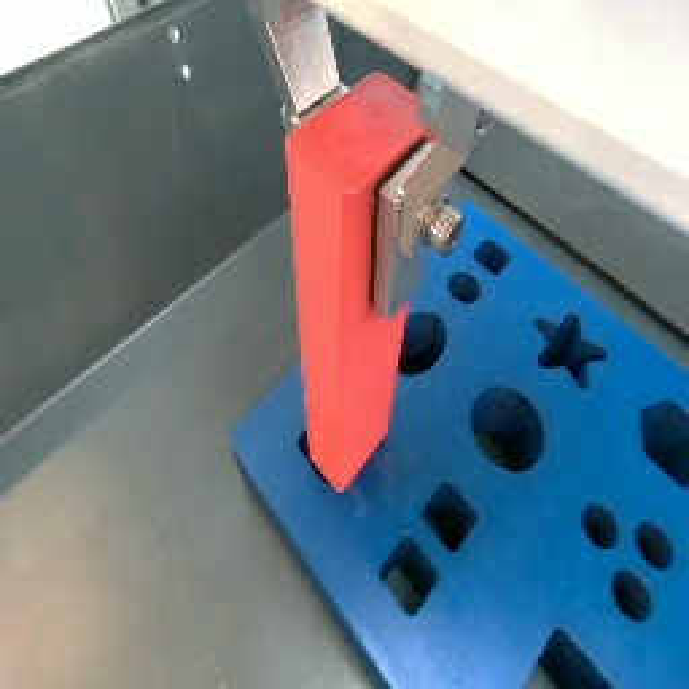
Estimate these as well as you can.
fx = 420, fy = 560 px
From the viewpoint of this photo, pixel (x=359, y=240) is 0.118 meters away.
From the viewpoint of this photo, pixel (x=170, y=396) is 0.313 meters away.
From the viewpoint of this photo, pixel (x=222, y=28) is 0.296 meters away.
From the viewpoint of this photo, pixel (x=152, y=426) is 0.302 meters away.
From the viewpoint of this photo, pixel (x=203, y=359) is 0.328 meters away.
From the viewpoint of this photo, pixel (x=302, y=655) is 0.238 meters away.
